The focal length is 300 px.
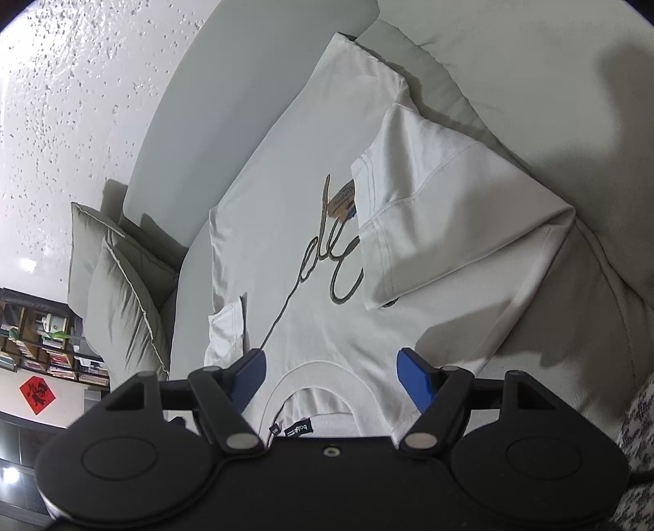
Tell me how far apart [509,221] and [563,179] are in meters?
0.041

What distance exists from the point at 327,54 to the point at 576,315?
1.575 feet

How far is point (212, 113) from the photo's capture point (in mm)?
494

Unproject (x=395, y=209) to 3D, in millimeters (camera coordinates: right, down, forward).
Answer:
(43, -55, 213)

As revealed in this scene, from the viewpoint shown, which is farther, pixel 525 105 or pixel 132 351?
pixel 132 351

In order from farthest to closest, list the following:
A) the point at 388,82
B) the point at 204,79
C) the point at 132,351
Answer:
the point at 132,351, the point at 204,79, the point at 388,82

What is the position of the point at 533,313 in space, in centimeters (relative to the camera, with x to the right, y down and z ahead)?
(9.8, 1.4, 12.8)

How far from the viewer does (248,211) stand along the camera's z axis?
0.460 metres

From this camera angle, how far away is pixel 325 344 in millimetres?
228

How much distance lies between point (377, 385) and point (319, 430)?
0.196ft

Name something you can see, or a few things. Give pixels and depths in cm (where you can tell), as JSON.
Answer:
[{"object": "red paper square", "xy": [38, 393]}, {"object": "bookshelf", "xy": [40, 339]}, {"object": "white textured wall", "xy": [81, 101]}, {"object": "sleeve", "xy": [442, 213], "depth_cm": 18.0}]

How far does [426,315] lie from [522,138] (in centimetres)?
12.4

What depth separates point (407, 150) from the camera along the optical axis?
0.724 ft

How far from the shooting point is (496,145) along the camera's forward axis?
0.562ft

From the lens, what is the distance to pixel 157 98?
54.5 centimetres

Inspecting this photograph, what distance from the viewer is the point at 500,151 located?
0.168 metres

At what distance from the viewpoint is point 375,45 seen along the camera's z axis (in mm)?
314
